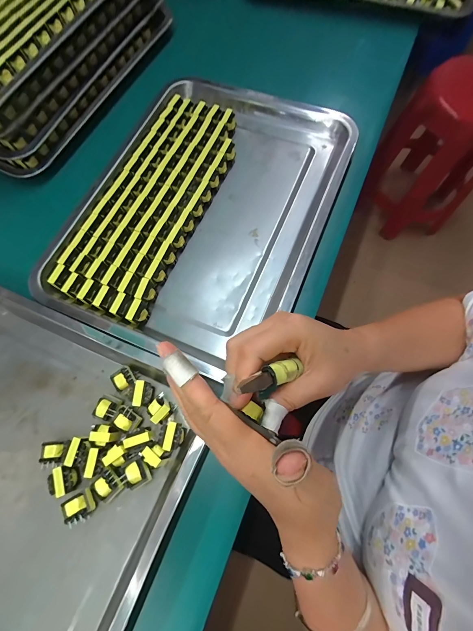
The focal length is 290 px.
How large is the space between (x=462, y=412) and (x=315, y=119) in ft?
1.307

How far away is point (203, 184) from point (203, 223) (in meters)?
0.047

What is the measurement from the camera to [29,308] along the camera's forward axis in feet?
1.014

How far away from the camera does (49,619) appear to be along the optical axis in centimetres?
23.8

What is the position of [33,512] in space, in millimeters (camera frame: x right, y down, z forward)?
(-191, 186, 270)

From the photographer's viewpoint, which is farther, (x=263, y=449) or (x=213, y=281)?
(x=213, y=281)

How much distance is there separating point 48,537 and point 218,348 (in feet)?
0.763

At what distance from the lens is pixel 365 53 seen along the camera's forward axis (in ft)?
1.941

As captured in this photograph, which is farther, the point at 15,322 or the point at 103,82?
the point at 103,82

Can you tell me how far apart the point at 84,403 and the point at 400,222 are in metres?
1.428

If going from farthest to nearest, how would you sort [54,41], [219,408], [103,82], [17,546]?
[103,82] → [54,41] → [17,546] → [219,408]

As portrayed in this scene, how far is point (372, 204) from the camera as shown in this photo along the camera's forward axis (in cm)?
123.1

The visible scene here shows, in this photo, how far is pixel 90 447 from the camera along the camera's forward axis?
0.266 metres

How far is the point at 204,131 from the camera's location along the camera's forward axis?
0.392m

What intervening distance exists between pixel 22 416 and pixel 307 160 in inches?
17.96

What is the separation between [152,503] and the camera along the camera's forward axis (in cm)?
25.2

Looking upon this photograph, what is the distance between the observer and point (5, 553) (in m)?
0.257

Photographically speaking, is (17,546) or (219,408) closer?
(219,408)

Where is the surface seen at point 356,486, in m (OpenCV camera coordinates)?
(0.137, 0.194, 0.326)

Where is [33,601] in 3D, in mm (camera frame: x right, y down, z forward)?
(-172, 242, 243)

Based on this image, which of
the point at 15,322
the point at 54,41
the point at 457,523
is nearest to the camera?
the point at 457,523

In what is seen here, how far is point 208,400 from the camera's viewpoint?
0.572 ft

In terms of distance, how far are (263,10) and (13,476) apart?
838 mm
